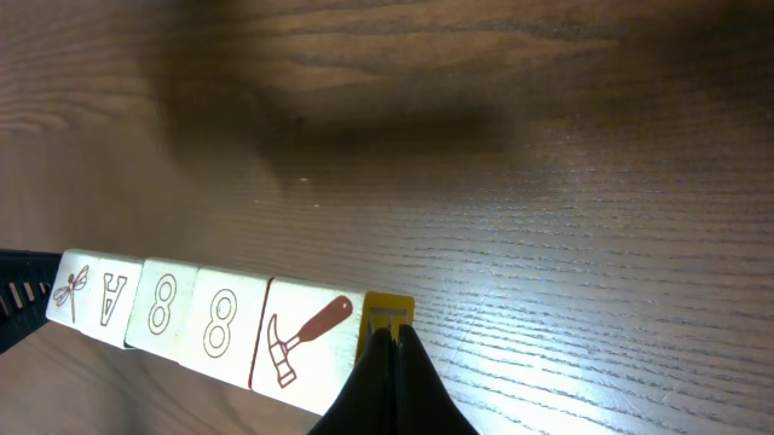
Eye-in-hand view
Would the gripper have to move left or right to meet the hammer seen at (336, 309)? left
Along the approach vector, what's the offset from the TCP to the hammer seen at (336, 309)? roughly 0.015 m
